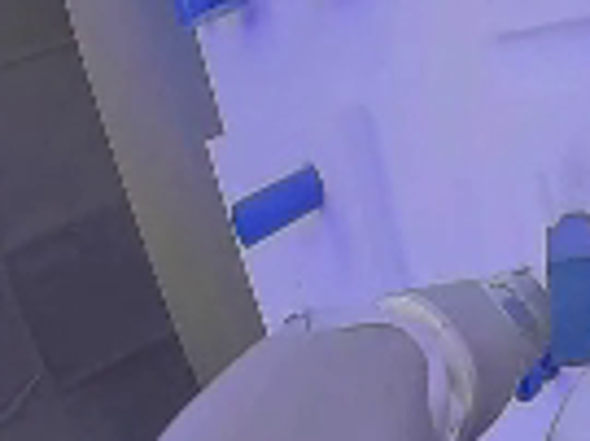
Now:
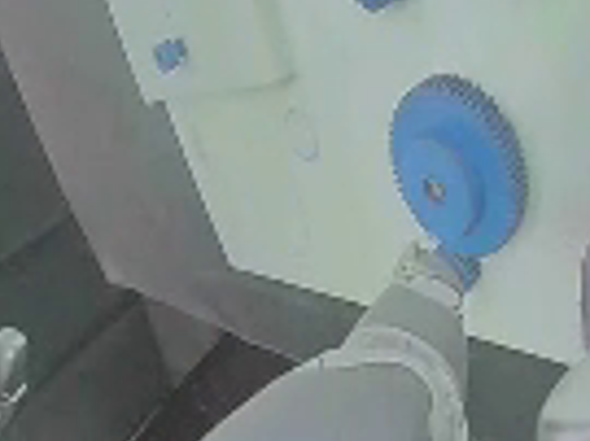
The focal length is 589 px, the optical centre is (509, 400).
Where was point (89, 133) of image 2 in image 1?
[210, 315]
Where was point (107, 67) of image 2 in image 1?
[232, 276]
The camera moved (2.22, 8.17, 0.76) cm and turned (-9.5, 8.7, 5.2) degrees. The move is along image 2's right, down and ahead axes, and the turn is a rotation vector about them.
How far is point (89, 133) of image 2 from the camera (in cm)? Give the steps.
Same point in image 1: (210, 315)
Lens distortion: too large to triangulate
Estimated depth ≈ 43.8 cm
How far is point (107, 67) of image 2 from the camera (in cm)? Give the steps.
Same point in image 1: (232, 276)
Lens distortion: too large to triangulate
Estimated depth ≈ 35.4 cm
